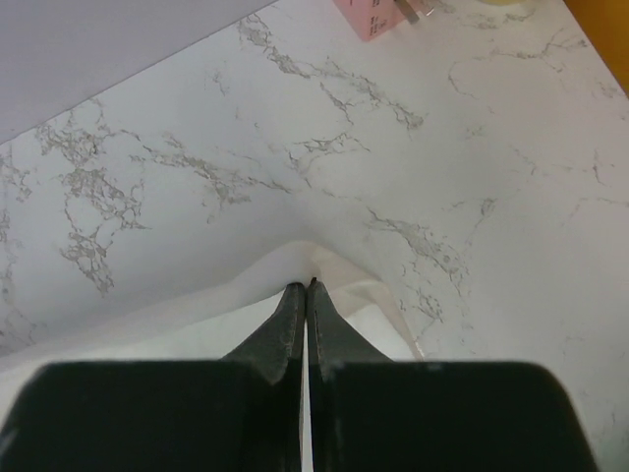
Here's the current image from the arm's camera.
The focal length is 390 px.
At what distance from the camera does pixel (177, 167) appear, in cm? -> 26.8 centimeters.
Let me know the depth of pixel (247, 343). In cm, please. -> 8.8 centimeters.
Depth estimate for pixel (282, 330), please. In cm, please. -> 9.5 centimeters.
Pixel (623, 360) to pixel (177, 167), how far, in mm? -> 308 millimeters.
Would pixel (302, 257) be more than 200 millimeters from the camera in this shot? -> Yes.
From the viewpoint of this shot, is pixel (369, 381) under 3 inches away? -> Yes.
